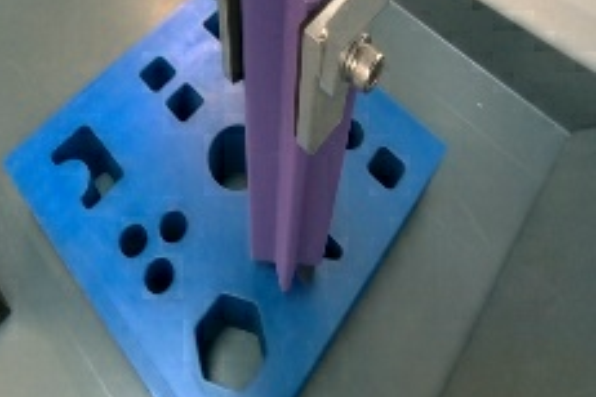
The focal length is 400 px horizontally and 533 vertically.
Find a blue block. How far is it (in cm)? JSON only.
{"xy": [132, 184], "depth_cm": 27.8}
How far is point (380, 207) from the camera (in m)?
0.272
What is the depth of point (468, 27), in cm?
38.3
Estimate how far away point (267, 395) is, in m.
0.222
